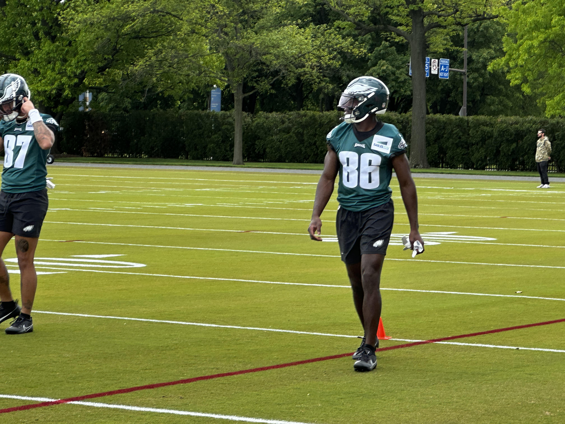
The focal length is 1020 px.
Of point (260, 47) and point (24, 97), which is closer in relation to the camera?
point (24, 97)

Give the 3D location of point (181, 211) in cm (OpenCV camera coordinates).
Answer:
(-211, 0, 2144)

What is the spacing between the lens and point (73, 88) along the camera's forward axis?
53.6m

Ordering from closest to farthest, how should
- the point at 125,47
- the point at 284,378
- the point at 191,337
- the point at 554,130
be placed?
1. the point at 284,378
2. the point at 191,337
3. the point at 554,130
4. the point at 125,47

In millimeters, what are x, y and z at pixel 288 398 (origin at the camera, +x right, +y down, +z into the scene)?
(33, 1102, 6043)

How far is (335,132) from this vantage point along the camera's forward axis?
7.20 metres

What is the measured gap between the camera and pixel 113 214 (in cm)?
2080

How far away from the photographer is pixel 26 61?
172 feet

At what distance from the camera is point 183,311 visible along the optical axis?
9.25 m

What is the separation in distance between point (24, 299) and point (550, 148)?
26.9 meters

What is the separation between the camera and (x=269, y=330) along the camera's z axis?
8.32 metres

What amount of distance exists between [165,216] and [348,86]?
44.9ft

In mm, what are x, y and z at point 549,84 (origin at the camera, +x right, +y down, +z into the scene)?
(13700, -6542, 52469)

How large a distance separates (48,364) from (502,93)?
65726 millimetres

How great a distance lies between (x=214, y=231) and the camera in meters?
17.2

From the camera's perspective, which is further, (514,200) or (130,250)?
(514,200)

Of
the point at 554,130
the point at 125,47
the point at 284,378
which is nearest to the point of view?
the point at 284,378

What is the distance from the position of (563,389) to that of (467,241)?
9.54 m

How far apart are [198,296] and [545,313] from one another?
3341mm

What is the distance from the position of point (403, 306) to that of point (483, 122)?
38.8 meters

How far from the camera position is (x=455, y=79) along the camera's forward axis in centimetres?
6681

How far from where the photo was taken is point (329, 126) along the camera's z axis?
51094 mm

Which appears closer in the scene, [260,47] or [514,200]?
[514,200]
